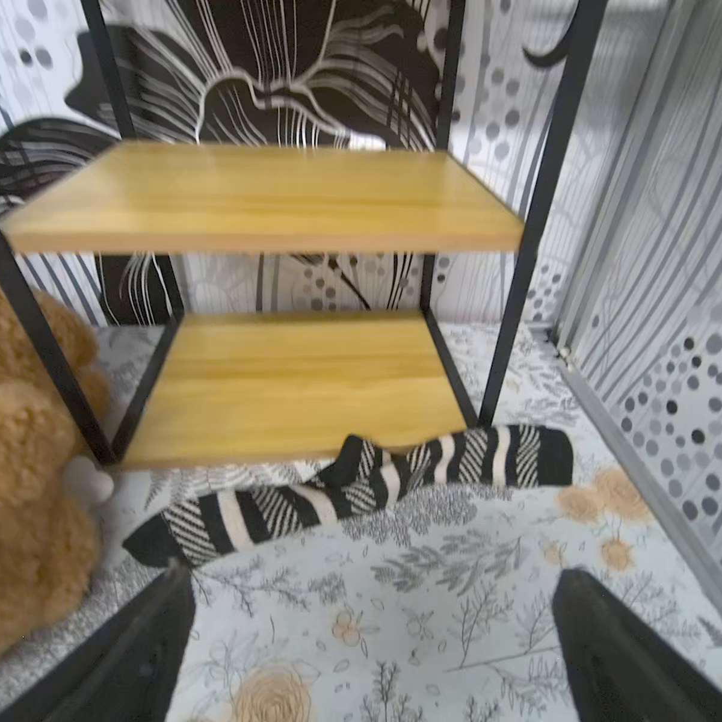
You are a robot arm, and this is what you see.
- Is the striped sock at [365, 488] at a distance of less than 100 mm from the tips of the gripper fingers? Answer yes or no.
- no
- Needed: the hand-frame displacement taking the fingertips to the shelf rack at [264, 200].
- Go 74 mm to the left, 58 mm up and 215 mm forward.
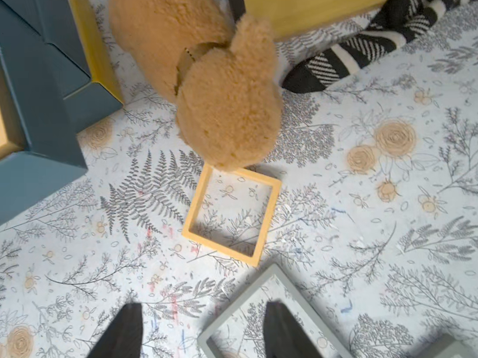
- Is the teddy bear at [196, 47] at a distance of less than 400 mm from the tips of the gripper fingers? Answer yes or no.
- yes
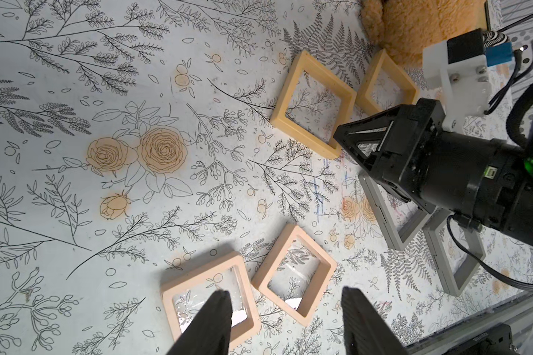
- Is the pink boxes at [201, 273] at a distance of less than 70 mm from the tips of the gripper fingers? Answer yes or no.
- no
